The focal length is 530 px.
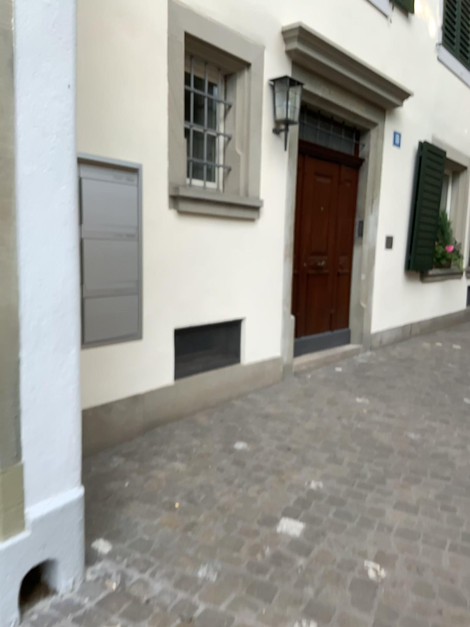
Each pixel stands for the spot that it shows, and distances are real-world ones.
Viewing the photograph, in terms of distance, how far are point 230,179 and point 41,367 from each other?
2523mm

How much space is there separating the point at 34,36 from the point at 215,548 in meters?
1.97

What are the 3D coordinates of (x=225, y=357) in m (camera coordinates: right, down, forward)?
(-0.07, 0.38, 3.90)

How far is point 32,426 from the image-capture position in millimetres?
1663

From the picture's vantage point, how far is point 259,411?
12.6ft

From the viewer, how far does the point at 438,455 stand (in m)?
3.27

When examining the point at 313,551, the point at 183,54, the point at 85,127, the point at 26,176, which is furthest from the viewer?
the point at 183,54

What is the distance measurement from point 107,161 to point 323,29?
8.86 feet

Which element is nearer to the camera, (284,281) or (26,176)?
(26,176)

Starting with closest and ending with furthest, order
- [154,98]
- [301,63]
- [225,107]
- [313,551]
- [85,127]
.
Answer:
[313,551], [85,127], [154,98], [225,107], [301,63]

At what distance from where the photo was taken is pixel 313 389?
14.9ft

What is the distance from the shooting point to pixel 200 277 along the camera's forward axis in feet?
11.8

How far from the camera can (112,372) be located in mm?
3023

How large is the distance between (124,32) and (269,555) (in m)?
2.72

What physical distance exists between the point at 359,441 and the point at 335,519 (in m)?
1.05

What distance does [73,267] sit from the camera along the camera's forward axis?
1.78 metres

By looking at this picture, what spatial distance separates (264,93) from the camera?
394 cm

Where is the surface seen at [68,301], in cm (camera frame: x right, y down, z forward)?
(-55, -2, 175)

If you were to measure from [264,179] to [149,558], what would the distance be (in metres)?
2.88

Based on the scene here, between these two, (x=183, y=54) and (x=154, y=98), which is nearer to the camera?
(x=154, y=98)

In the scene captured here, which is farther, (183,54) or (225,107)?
(225,107)

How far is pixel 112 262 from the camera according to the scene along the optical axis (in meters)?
2.97

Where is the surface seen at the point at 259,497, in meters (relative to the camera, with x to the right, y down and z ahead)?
(0.13, 0.94, 2.61)
